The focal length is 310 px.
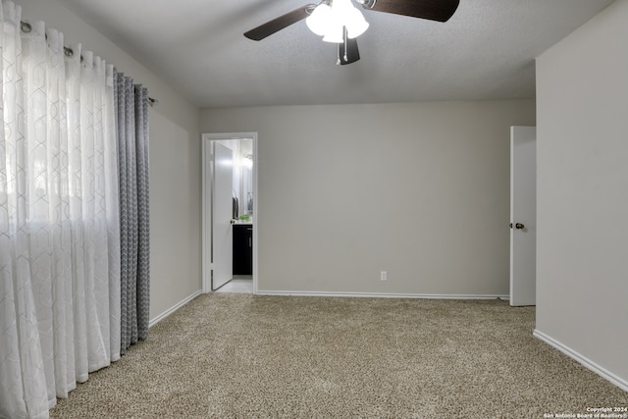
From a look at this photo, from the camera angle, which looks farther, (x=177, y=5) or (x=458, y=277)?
(x=458, y=277)

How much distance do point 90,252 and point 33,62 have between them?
3.67ft

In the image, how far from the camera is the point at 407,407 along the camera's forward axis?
1734 millimetres

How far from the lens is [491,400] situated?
1795 mm

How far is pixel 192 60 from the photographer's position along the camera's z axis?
8.91 ft

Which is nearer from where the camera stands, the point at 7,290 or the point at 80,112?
the point at 7,290

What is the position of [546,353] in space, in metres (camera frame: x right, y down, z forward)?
(1.74, 1.08, 2.36)

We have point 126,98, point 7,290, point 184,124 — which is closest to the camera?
point 7,290

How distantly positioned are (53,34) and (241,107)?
7.47 feet

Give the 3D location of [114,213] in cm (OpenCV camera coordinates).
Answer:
(-142, 3, 224)

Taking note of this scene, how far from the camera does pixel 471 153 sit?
149 inches

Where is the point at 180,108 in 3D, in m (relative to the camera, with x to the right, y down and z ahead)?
(-1.50, -1.13, 3.52)

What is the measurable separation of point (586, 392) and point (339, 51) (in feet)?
8.29

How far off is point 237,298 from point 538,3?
3791 mm

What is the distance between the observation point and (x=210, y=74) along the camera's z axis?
2.98m

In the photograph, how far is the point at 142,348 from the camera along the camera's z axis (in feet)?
8.04

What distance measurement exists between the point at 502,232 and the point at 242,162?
466cm

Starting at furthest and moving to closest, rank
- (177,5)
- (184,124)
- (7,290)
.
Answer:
(184,124), (177,5), (7,290)

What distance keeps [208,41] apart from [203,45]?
8cm

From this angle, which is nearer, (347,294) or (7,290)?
(7,290)

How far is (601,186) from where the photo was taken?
6.79 ft

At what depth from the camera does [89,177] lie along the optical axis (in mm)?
2043

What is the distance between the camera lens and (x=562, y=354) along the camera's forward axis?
2348 mm
